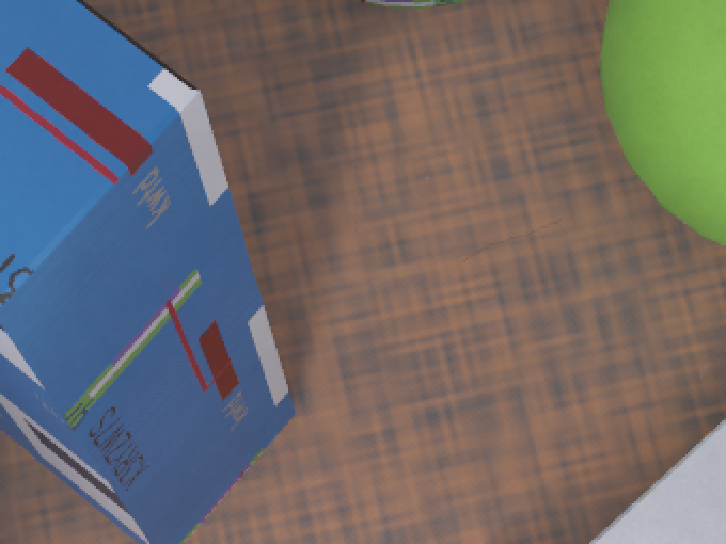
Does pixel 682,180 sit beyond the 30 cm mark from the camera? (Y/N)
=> Y.
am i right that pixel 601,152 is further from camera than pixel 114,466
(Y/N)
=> Y.
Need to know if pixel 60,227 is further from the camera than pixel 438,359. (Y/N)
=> N.
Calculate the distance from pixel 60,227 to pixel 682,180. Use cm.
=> 16.5
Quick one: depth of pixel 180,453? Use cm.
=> 41.0
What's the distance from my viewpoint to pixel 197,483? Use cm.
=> 43.4
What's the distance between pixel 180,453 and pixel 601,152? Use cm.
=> 12.4
